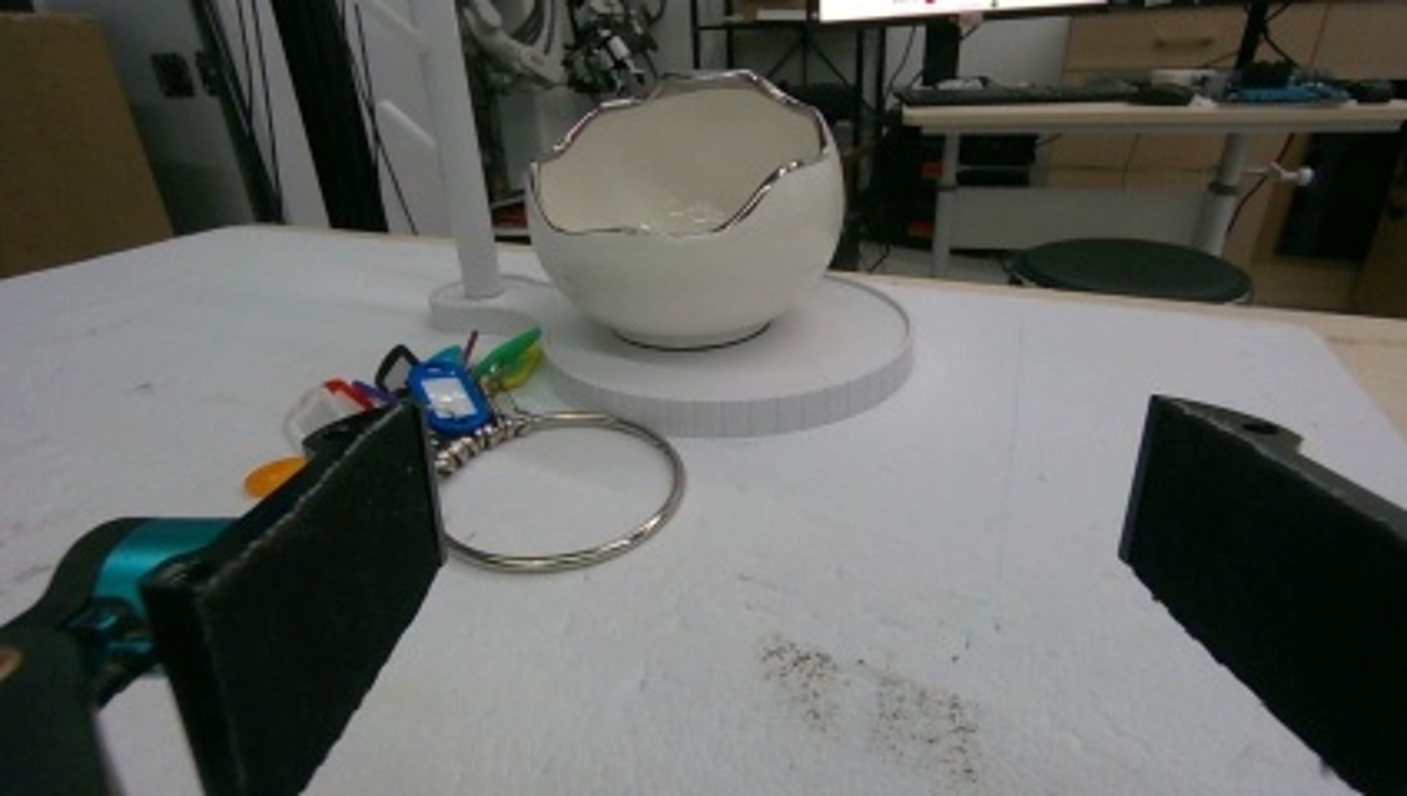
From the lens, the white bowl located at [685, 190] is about 35.5cm away.
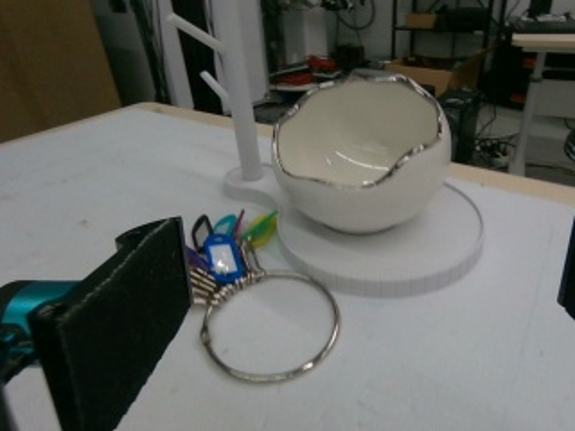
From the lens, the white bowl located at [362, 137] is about 34.1cm away.
